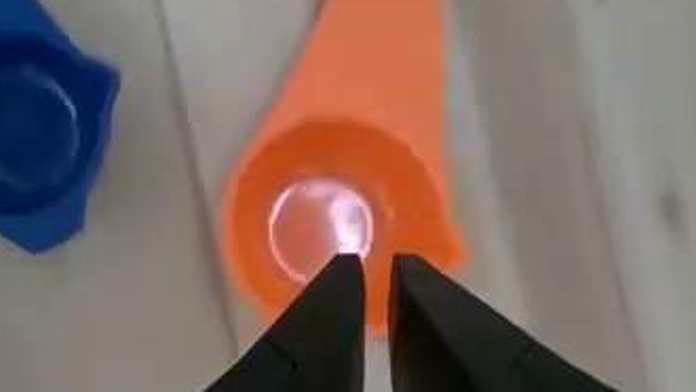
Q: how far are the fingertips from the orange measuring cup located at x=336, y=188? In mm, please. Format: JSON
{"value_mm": 83}
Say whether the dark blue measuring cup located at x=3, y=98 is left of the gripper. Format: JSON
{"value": true}
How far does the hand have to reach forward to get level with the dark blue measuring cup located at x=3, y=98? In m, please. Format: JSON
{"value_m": 0.087}
